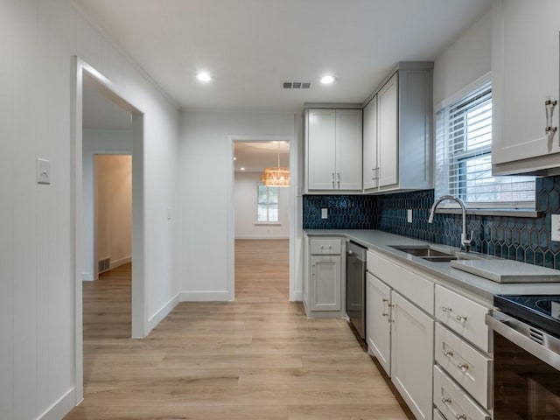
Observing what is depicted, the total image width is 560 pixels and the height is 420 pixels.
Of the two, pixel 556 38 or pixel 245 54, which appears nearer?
pixel 556 38

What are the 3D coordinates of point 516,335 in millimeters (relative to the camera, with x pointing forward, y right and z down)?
(939, 719, 382)

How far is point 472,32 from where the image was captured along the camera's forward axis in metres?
2.01

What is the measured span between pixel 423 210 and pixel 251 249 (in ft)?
20.6

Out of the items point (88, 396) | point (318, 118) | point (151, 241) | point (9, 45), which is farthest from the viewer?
point (318, 118)

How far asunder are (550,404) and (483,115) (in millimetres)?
1770

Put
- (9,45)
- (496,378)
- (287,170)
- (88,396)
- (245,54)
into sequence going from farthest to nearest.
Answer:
(287,170) > (245,54) > (88,396) > (9,45) > (496,378)

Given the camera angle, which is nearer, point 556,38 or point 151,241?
point 556,38

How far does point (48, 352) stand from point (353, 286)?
2.30 meters

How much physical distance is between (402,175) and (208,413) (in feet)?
7.15

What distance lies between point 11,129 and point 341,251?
9.06ft

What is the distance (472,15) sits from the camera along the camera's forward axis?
1.90 metres

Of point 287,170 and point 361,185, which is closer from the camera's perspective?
point 361,185

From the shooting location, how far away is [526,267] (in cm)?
138

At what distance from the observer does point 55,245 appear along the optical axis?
170 centimetres

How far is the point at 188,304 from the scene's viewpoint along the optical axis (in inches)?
148

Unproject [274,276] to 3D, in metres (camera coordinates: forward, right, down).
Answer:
(5.24, -0.10, 1.13)

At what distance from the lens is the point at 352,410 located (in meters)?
1.84

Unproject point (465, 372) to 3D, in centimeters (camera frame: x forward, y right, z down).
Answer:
(123, 74, 65)

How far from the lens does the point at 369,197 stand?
154 inches

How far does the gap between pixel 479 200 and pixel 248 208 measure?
956cm

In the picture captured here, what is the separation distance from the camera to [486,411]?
3.67ft

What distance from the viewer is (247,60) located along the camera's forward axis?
2.51 m
